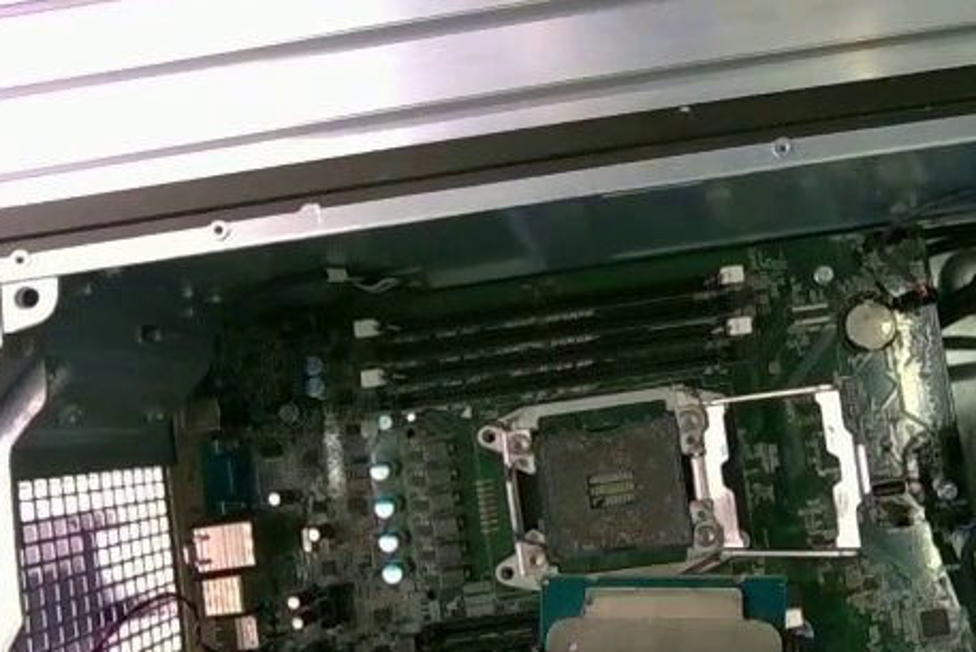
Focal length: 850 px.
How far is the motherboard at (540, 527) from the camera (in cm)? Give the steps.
True size ≈ 30.2 cm
Edges: (189, 553), (963, 497)
Apparent size = √((963 - 189)² + (553 - 497)²) = 776 px
Distance from the camera = focal length × true size / apparent size = 850 × 30.2 / 776 = 33.1 cm
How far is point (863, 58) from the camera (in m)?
0.372
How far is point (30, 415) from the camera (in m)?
0.219
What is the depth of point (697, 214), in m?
0.282
